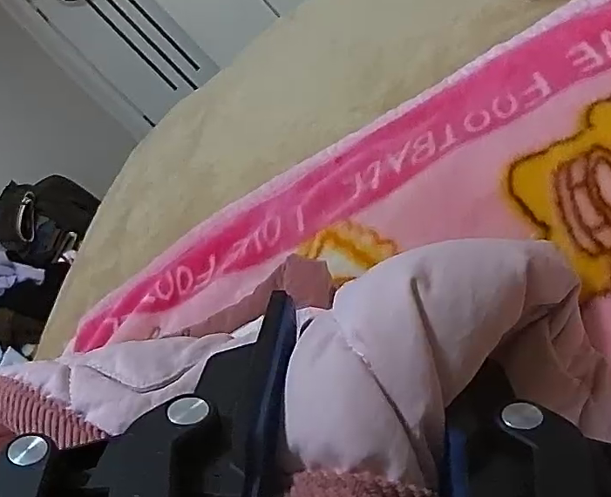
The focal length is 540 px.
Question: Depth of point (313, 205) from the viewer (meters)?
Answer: 0.579 m

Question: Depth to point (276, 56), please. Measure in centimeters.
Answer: 122.2 cm

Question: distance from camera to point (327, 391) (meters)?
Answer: 0.088 m

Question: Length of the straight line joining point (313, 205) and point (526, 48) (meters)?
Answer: 0.281 m

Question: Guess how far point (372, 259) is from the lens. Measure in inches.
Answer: 18.1 in

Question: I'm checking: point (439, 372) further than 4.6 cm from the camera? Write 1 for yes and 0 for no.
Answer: 1

